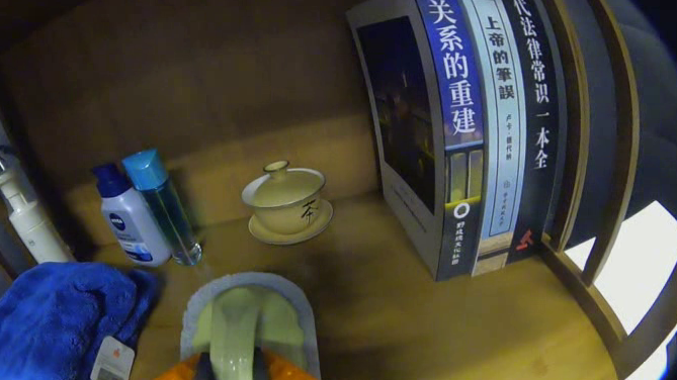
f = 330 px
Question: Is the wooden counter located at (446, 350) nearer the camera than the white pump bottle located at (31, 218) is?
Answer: Yes

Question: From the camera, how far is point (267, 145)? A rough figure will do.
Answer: Roughly 39 cm

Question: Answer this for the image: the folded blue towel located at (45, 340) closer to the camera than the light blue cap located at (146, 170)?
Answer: Yes

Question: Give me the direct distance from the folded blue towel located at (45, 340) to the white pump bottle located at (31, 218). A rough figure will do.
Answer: Roughly 21 cm

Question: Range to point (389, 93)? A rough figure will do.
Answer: Roughly 29 cm

